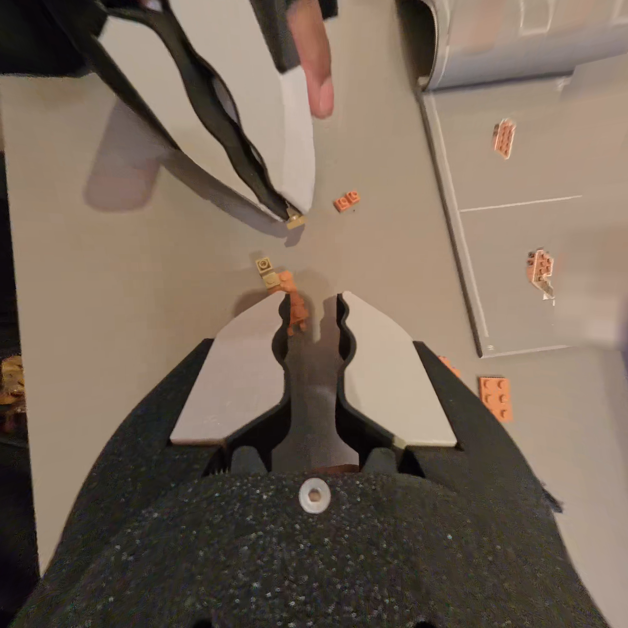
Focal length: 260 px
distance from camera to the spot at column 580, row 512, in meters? 0.142 meters
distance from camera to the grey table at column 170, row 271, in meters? 0.169 meters
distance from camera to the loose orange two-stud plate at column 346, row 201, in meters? 0.172 meters
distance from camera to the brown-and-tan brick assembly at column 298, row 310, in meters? 0.157 meters
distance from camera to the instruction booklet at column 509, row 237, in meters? 0.167 meters
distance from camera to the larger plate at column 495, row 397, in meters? 0.150 meters
